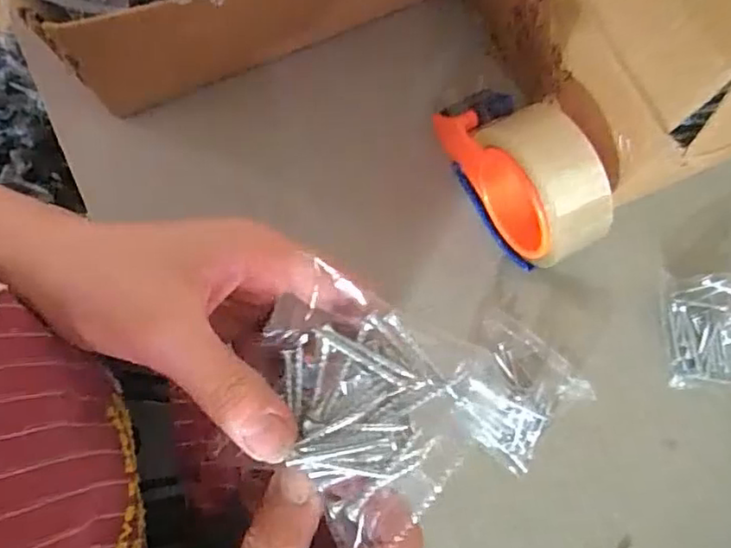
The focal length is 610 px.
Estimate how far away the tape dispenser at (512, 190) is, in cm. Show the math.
Edge pixels: (480, 91), (571, 254)
Real size ≈ 13.0 cm
Apparent size = √((571 − 480)² + (254 − 91)²) = 187 px
Depth = focal length × real size / apparent size = 610 × 13.0 / 187 = 42.4 cm
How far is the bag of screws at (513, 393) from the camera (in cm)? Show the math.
Edge pixels: (497, 312), (592, 399)
Real size ≈ 9.1 cm
Apparent size = √((592 − 497)² + (399 − 312)²) = 129 px
Depth = focal length × real size / apparent size = 610 × 9.1 / 129 = 43.0 cm
